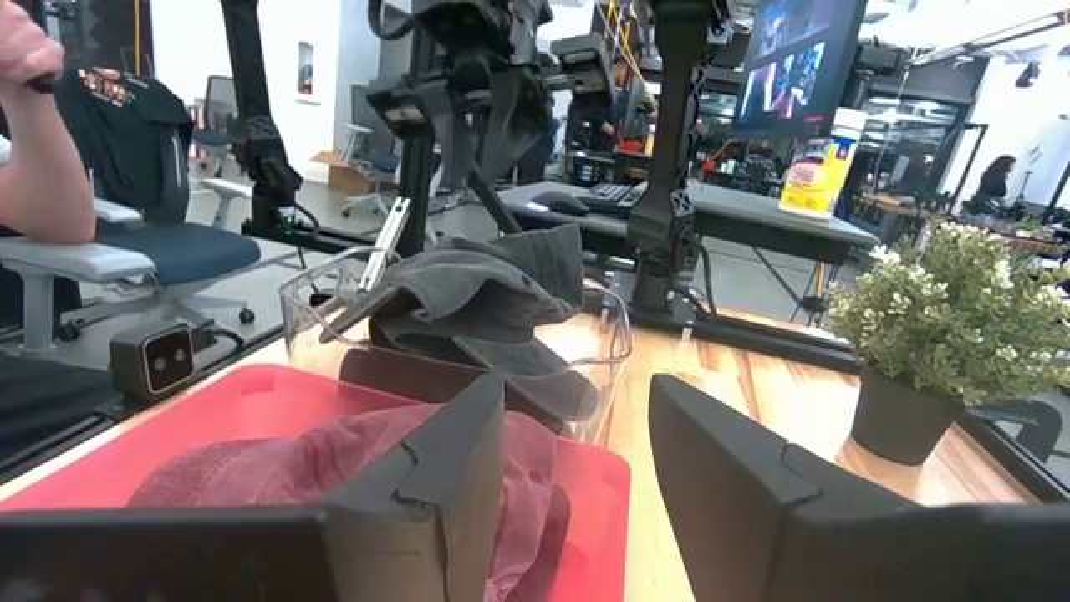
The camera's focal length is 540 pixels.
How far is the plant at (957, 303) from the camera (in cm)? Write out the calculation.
Actual size ≈ 13.8 cm
Edges: (931, 390), (980, 231)
Size in the image = √((980 - 931)² + (390 - 231)²) = 166 px
Depth = focal length × actual size / size in the image = 540 × 13.8 / 166 = 44.9 cm
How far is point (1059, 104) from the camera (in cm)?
408.2
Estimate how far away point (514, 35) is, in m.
0.38
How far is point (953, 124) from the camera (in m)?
4.39
